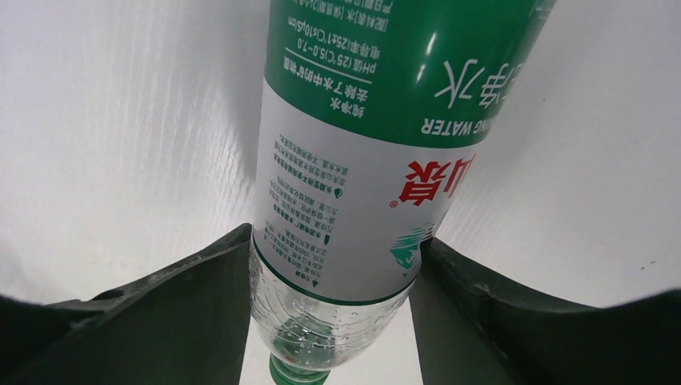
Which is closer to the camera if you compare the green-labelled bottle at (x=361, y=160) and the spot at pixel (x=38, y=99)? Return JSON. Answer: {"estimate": "green-labelled bottle at (x=361, y=160)"}
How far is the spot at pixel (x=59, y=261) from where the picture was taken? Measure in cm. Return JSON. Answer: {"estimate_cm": 17.5}
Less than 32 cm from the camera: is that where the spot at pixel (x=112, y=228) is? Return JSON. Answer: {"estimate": true}
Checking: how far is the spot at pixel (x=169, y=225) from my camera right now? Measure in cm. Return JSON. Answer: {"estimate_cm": 16.8}
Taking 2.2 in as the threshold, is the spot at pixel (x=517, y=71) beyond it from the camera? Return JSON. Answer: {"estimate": true}
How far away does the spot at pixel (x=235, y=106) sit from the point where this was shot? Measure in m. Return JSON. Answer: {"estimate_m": 0.140}
